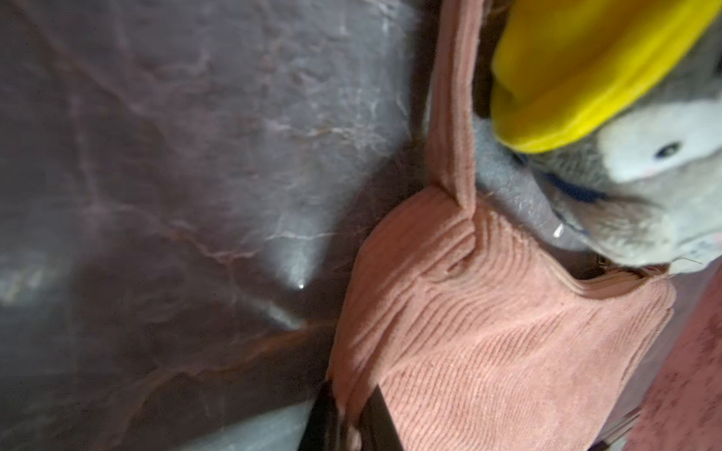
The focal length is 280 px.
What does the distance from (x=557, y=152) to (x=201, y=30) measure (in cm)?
8.3

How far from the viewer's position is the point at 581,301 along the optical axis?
13.6cm

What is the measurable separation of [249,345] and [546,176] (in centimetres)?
9.4

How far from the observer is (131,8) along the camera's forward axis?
0.048m

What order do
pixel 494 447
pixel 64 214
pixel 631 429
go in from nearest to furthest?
pixel 64 214 → pixel 494 447 → pixel 631 429

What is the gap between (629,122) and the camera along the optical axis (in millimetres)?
61

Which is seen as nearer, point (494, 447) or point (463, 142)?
point (463, 142)

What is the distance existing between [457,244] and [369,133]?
1.47 inches

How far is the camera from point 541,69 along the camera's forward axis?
6.8cm

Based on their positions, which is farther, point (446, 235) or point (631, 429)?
point (631, 429)

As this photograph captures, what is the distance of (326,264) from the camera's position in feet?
0.276

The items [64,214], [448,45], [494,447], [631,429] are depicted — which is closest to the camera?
[64,214]

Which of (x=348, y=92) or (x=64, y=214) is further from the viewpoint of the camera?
(x=348, y=92)

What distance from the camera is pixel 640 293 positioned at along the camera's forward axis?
0.583 ft

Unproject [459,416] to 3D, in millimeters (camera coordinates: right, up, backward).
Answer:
(42, -77, -121)

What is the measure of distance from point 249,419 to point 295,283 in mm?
45

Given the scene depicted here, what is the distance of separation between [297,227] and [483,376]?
0.332 ft

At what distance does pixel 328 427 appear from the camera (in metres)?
0.071

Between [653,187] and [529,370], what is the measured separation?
0.104 metres

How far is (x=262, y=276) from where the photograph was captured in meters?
0.074

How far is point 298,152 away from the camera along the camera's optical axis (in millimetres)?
70

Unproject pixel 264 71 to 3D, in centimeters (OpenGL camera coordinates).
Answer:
(-2.1, 3.1, -6.1)

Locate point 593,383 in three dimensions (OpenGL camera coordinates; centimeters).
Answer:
(15.2, -9.7, -18.9)
